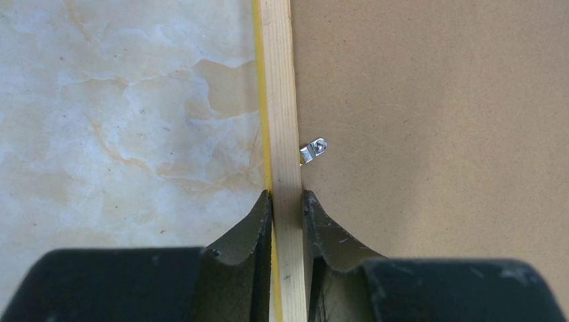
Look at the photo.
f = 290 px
(1) What is the depth value of point (92, 234) in cm? Digits only.
Solution: 14.0
(2) Need the closer of point (97, 25) and point (368, 145) to the camera.
Solution: point (97, 25)
(3) I'd like the distance from the camera to point (164, 15). Use cm. Digits only.
Solution: 13.6
(4) Need depth of point (385, 111) from the camera. Use cm. Digits only.
Solution: 16.6
